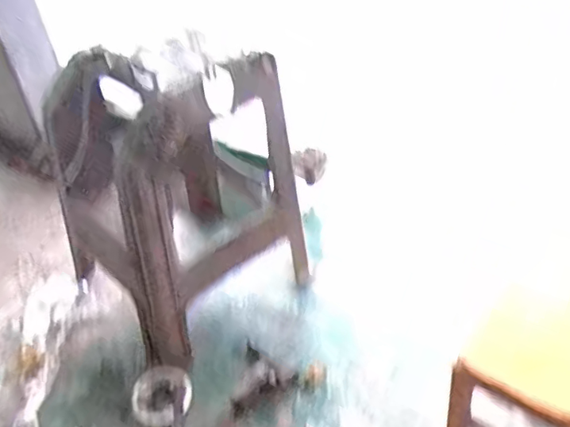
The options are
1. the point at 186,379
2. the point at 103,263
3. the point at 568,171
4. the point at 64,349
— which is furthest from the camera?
the point at 568,171

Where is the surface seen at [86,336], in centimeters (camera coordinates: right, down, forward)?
(-48.6, 30.1, 139.7)

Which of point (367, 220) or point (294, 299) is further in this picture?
point (367, 220)

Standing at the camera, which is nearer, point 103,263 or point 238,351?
point 238,351

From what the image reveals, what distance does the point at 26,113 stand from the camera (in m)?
2.270

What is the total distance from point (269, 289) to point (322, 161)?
527 millimetres

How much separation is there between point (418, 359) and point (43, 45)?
1.898m

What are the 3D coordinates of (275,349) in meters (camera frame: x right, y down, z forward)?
(-0.023, 0.311, 1.299)

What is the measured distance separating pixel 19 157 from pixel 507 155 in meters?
1.663

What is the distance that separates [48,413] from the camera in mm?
1261

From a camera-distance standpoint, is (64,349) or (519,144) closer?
(64,349)

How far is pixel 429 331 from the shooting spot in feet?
4.460

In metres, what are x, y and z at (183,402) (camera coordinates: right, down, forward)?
(-0.209, 0.392, 1.178)

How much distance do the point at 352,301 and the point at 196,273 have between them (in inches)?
16.89

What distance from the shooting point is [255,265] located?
1383 millimetres

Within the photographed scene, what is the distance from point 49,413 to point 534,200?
140.4cm

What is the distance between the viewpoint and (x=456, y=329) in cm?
134.6

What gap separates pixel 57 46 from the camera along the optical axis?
2.339 meters

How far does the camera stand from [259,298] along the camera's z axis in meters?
1.405

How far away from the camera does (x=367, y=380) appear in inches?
48.79

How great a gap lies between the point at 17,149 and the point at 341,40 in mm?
1223

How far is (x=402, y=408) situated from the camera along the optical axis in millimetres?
1176

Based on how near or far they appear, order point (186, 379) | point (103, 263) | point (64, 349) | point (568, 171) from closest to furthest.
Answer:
1. point (186, 379)
2. point (64, 349)
3. point (103, 263)
4. point (568, 171)
